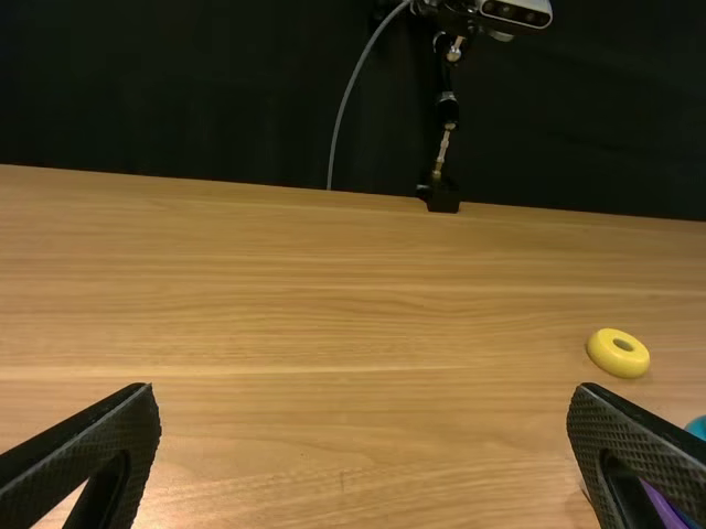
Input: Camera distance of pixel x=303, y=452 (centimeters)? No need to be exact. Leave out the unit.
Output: 26
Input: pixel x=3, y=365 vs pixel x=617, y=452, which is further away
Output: pixel x=3, y=365
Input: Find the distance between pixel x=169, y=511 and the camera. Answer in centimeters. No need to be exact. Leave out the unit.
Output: 22
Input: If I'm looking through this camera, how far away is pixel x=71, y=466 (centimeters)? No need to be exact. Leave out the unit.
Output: 6
